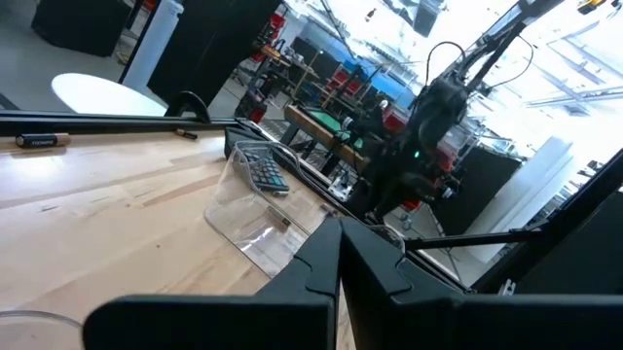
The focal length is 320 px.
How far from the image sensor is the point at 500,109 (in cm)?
483.2

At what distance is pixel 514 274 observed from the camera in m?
0.730

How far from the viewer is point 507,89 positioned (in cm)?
475.4

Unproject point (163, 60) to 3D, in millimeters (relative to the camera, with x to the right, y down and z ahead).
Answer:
(-1447, -1128, 3010)

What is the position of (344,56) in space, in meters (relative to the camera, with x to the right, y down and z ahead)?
(0.469, -1.852, 4.811)

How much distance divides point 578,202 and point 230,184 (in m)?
0.751

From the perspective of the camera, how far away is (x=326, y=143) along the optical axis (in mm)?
1871

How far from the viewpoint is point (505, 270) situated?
736 millimetres

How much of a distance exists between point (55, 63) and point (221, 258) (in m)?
3.174

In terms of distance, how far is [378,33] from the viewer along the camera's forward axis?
191.02 inches

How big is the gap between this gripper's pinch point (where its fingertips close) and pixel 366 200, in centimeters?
67.6

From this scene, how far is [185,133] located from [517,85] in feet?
17.528

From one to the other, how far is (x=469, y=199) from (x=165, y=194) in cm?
510.8

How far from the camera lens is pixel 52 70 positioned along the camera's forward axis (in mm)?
2455

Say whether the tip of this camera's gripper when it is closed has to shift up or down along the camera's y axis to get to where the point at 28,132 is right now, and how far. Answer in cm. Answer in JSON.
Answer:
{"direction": "up", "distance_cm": 6.9}

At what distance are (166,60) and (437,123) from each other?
3.144 metres

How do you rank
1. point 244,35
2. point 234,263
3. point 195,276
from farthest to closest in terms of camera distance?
point 244,35 → point 234,263 → point 195,276

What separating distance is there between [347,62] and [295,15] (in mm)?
1095

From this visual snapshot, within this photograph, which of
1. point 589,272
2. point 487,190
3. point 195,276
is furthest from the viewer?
point 487,190

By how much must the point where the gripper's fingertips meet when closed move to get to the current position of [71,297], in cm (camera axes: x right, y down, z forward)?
(-19.3, 7.1, 12.6)

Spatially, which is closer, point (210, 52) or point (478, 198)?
point (210, 52)

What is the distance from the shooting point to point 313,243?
0.082 metres

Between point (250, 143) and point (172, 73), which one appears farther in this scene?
point (172, 73)

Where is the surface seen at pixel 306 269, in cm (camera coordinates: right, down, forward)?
(-0.2, 2.0, 6.7)

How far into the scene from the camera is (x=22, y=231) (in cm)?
25.5

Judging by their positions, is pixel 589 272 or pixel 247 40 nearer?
pixel 589 272

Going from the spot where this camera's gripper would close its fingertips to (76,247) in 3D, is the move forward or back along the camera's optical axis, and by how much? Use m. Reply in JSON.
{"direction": "forward", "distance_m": 0.162}
